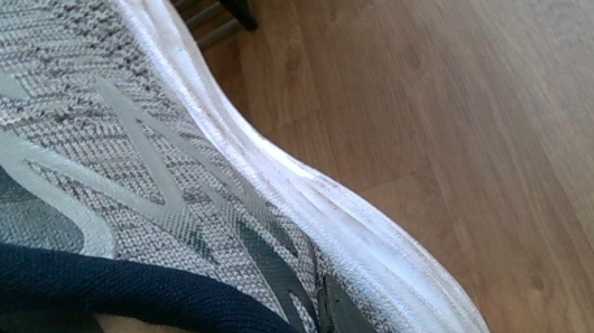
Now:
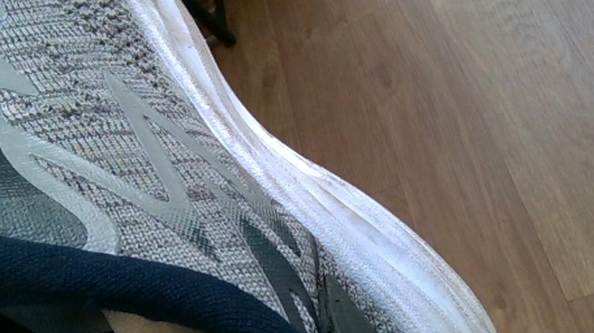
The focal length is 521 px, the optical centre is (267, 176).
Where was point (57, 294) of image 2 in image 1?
on the gripper
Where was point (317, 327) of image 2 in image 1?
on the gripper
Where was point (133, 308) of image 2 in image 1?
on the gripper
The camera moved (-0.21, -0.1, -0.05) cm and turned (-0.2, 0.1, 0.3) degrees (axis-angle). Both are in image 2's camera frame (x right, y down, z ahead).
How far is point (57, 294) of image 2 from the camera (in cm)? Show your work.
Same point in image 1: it moves with the camera, so can't triangulate
Depth ~ 6.6 cm
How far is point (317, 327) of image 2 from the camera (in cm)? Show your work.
Same point in image 1: it moves with the camera, so can't triangulate
Depth ~ 8.2 cm
